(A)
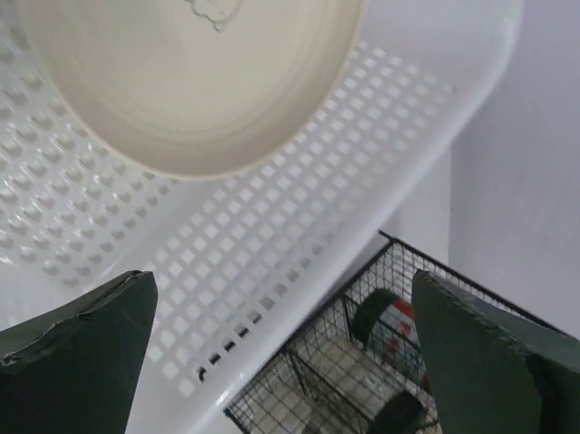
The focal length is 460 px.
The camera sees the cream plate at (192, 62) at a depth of twenty-six centimetres.
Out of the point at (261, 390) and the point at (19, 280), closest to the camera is the point at (19, 280).
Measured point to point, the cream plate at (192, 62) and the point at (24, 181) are eleven centimetres apart.
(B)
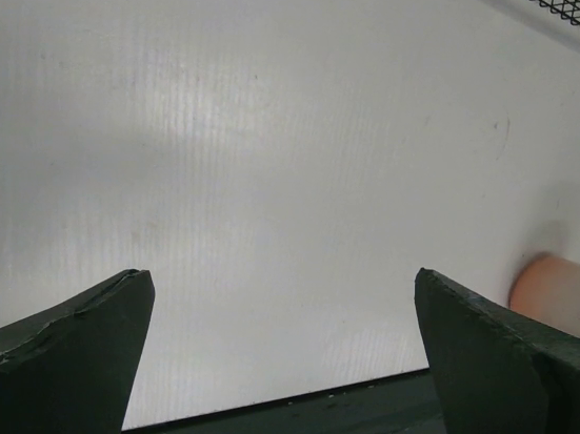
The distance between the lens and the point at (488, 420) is nine centimetres.
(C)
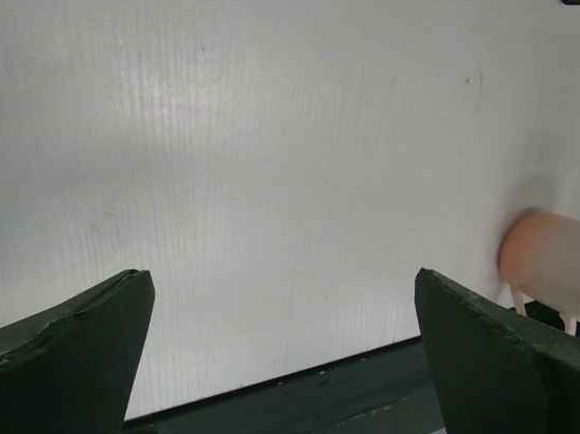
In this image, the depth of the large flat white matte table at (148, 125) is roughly twenty-five centimetres.
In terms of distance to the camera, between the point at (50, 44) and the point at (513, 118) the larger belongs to the point at (513, 118).
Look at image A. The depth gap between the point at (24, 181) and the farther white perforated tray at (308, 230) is four centimetres.
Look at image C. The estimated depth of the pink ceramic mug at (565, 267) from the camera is forty centimetres.
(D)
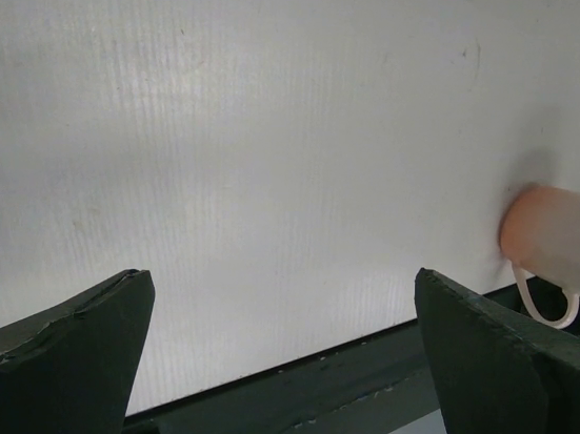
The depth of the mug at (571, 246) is thirty-nine centimetres.
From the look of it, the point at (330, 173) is thirty-two centimetres from the camera.
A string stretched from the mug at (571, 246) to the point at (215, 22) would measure thirty-four centimetres.
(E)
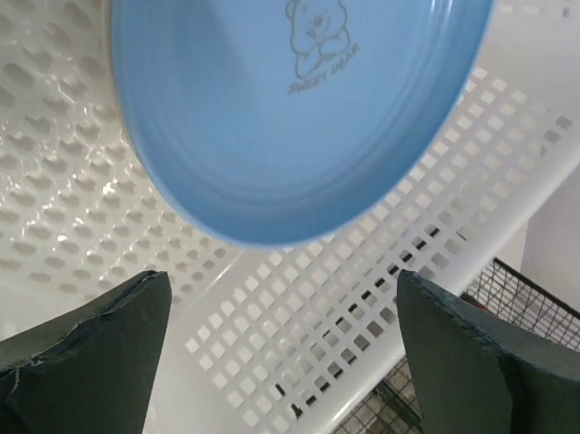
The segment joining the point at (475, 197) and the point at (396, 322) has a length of eight centimetres.
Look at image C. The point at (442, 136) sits thirty-six centimetres from the camera.
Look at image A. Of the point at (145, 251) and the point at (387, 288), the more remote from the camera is the point at (387, 288).
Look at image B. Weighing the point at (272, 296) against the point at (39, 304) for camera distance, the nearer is the point at (39, 304).
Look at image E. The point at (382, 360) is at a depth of twenty-five centimetres.
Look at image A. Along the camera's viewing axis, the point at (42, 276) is twenty-five centimetres out.
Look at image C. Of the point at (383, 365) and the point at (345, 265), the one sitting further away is the point at (383, 365).
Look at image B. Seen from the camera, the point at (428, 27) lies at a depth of thirty-one centimetres.
